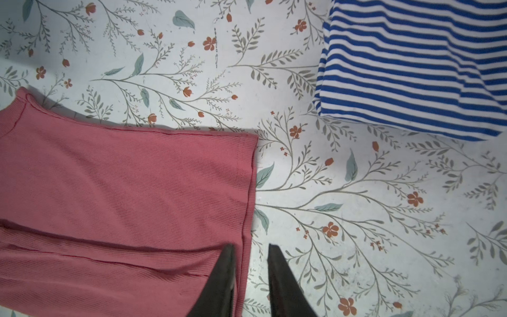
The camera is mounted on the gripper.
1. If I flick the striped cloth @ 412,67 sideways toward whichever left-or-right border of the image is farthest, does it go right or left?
left
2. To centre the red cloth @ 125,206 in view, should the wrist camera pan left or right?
left
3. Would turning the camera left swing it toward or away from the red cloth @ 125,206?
toward
